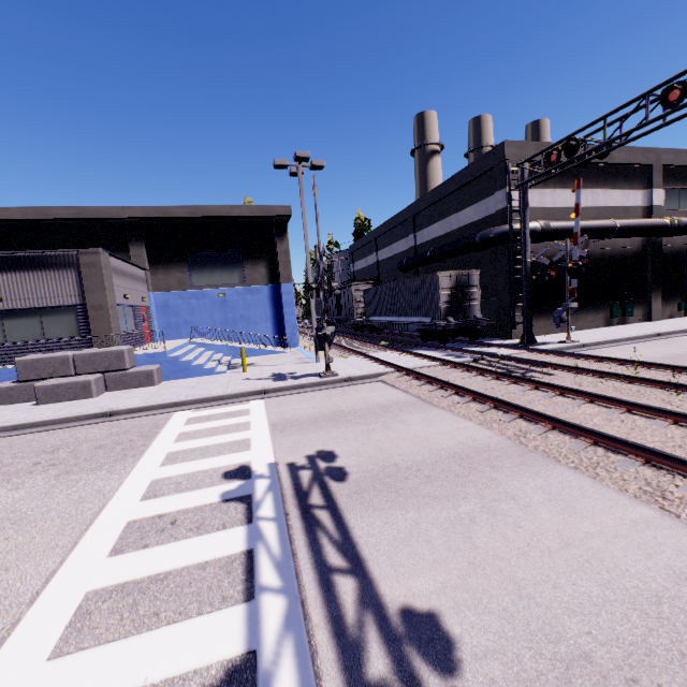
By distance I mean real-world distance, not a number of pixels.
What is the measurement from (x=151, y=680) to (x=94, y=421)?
1020cm

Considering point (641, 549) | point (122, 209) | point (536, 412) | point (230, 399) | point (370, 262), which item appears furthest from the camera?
point (370, 262)

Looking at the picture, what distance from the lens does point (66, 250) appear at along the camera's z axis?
1590 cm

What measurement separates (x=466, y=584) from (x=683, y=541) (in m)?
2.63

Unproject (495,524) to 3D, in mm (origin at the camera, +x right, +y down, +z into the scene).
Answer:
(1992, 2372, 4504)

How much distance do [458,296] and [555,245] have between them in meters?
5.22

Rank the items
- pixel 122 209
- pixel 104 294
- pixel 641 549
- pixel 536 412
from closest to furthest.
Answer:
pixel 641 549
pixel 536 412
pixel 104 294
pixel 122 209

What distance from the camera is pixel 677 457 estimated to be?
197 inches

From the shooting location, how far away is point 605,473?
17.4 feet

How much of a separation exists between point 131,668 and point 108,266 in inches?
721

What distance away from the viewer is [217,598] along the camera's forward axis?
3.71m

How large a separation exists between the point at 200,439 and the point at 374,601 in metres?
6.48

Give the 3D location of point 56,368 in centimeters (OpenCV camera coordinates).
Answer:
(-1177, 103, 1408)

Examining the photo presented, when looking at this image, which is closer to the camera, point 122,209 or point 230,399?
point 230,399

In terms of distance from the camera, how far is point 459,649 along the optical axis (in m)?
2.94

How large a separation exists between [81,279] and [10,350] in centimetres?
445

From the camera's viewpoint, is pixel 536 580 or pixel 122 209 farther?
pixel 122 209

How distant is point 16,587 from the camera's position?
13.5 ft

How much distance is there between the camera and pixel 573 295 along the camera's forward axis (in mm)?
16484

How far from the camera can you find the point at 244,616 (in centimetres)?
345

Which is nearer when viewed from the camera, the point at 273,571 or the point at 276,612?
the point at 276,612

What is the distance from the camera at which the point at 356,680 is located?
2.78m

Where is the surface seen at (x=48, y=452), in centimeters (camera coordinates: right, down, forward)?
(-744, 275, 867)
